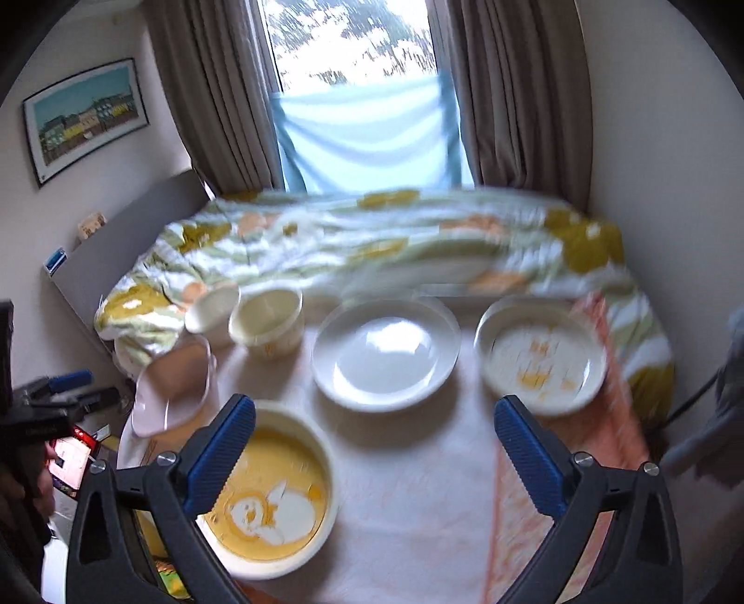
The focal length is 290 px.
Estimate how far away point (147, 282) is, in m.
0.896
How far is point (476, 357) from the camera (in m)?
0.333
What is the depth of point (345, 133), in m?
1.316
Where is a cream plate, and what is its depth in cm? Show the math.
Position in the image: (381, 355)
Opposite edges: (312, 357), (458, 354)
Size in the image = √((458 - 312)² + (357 - 354)²) = 146 px
Actual size ≈ 19.2 cm
Distance from the camera = focal length · actual size / size in the image = 290 · 19.2 / 146 = 38.1 cm
